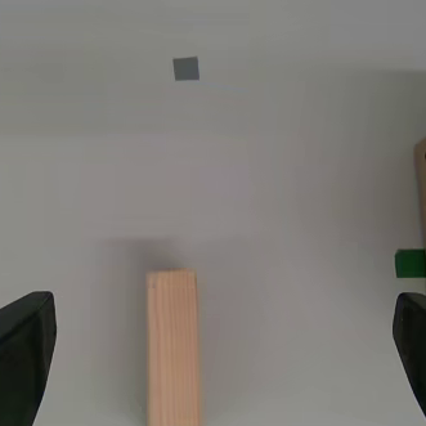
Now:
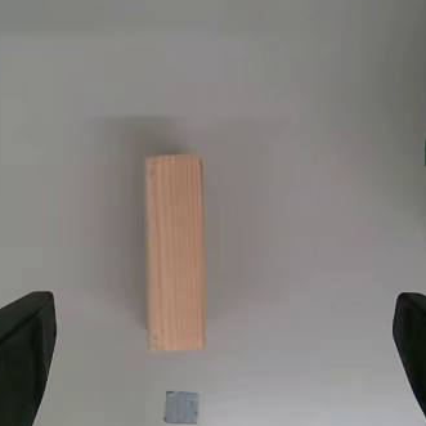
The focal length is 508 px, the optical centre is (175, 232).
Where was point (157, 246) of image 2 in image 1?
[157, 351]
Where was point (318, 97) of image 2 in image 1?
[297, 219]
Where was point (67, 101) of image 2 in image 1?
[79, 224]
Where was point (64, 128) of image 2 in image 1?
[76, 247]
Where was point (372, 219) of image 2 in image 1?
[352, 327]
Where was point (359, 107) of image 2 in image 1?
[333, 227]
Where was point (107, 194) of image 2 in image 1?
[112, 306]
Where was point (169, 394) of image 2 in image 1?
out of view
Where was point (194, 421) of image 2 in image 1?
out of view
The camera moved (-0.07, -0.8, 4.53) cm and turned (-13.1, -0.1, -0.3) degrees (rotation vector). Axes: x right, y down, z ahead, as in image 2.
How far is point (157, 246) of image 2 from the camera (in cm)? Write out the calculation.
Same point in image 1: (157, 351)
Lens distortion: small
Without the rotation = (157, 351) rotated by (13.1, 0.1, 0.3) degrees = (158, 233)
Shift in y = 233 - 246 = -13 px
Pixels from centre = 233 - 232 = 1 px
Depth = (focal length * move down - pixels from centre * move ahead) / shift = (508 * (-0.8) - 1 * 4.53) / (-13) = (-406.4 - 4.53) / (-13) = -410.93 / (-13) = 31.6 cm
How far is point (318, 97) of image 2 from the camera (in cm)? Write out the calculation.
Same point in image 1: (297, 219)
Lens distortion: small
Without the rotation = (297, 219) rotated by (13.1, 0.1, 0.3) degrees = (302, 101)
Shift in x = 302 - 318 = -16 px
Pixels from centre = 302 - 175 = 127 px
Depth = (focal length * move right - pixels from centre * move ahead) / shift = (508 * (-0.07) - 127 * 4.53) / (-16) = (-35.56 - 575.31) / (-16) = -610.87 / (-16) = 38.2 cm
